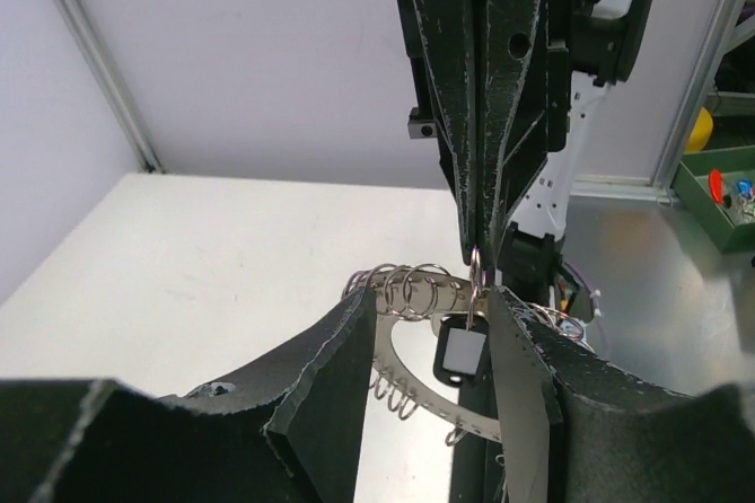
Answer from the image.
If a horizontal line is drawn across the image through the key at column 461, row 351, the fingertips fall above it.
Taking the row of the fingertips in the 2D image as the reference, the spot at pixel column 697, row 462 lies below it.
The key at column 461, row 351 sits 47 mm from the gripper's fingertips.
